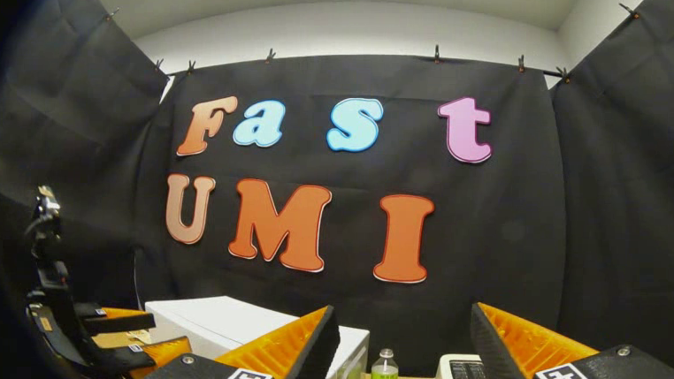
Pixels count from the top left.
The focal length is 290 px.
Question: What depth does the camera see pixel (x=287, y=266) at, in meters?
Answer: 0.873

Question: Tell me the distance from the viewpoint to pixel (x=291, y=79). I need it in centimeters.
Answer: 110.1

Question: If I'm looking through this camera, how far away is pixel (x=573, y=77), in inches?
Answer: 30.1

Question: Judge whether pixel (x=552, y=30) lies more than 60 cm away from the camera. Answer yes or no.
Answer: Yes

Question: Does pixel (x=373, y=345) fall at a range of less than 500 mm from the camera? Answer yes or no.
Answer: No

